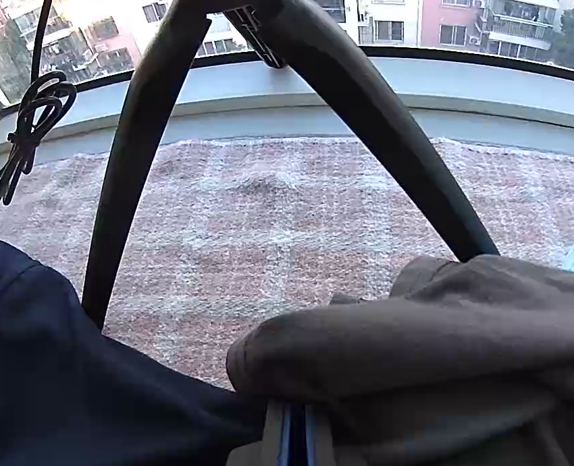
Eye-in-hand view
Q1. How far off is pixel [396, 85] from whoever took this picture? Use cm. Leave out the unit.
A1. 23.4

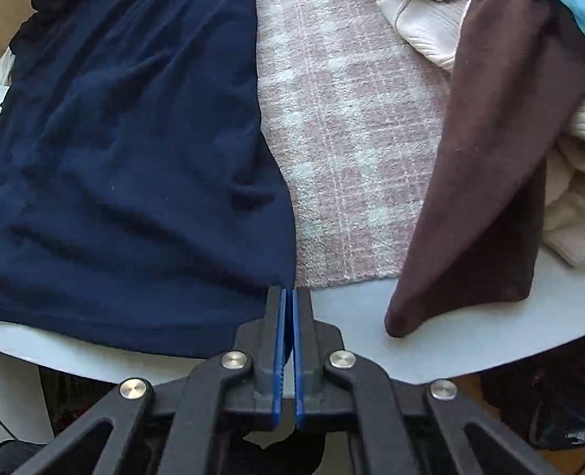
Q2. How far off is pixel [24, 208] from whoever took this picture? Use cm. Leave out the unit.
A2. 24.8

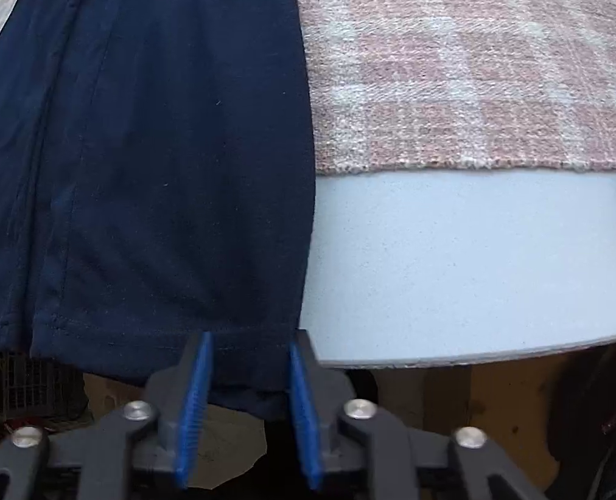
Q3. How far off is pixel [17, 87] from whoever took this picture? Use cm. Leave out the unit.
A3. 19.6

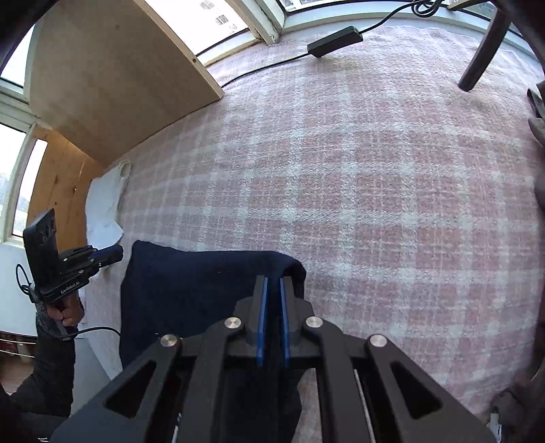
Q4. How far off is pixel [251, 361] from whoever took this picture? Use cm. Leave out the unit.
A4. 6.5

